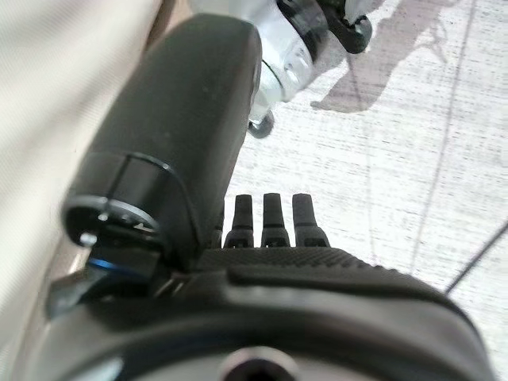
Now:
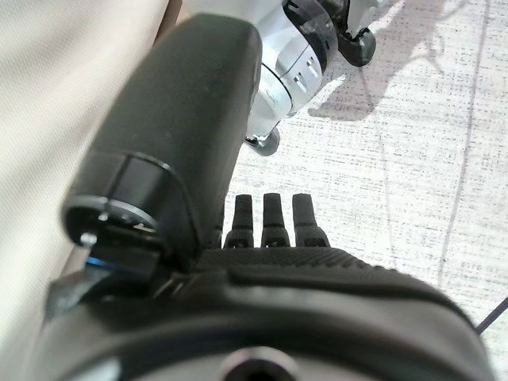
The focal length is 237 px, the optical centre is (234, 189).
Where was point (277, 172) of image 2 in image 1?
[270, 155]
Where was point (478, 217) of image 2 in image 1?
[456, 204]
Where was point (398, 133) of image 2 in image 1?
[387, 121]
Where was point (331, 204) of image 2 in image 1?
[320, 187]
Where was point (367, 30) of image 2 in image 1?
[364, 18]
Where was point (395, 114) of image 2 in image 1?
[386, 103]
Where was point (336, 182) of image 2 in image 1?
[326, 166]
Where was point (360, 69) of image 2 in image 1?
[356, 56]
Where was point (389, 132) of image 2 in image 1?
[379, 119]
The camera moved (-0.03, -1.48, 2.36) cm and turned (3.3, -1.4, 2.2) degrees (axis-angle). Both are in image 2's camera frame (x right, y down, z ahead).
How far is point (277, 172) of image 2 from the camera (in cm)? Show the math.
Same point in image 1: (270, 155)
Lens distortion: small
Corrected for the turn = (270, 155) rotated by (-3.3, 1.4, -2.2) degrees = (275, 167)
Shift in y = 167 - 172 = -5 px, too small to triangulate
Depth ~ 58.1 cm
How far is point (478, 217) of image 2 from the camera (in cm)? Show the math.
Same point in image 1: (456, 204)
Lens distortion: small
Corrected for the turn = (456, 204) rotated by (-3.3, 1.4, -2.2) degrees = (469, 209)
Shift in x = 469 - 478 = -9 px, too small to triangulate
Depth ~ 50.8 cm
